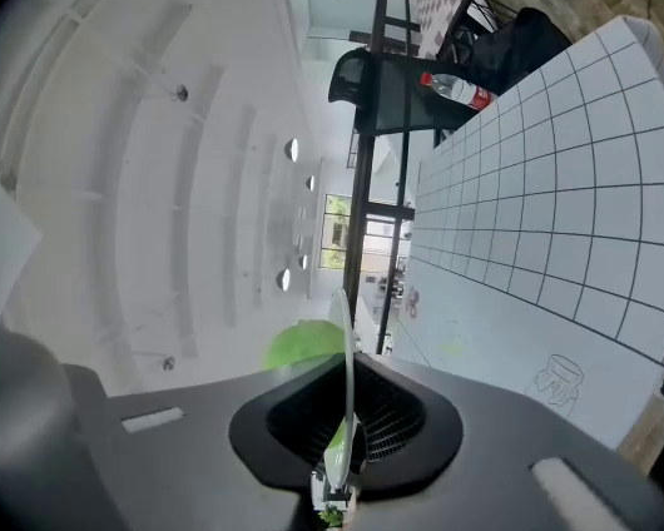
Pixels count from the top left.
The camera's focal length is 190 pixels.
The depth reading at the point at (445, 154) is 49.1 centimetres.
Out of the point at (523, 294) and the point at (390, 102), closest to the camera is the point at (523, 294).
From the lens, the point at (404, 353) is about 68.9 centimetres away.
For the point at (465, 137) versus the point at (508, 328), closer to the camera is the point at (508, 328).
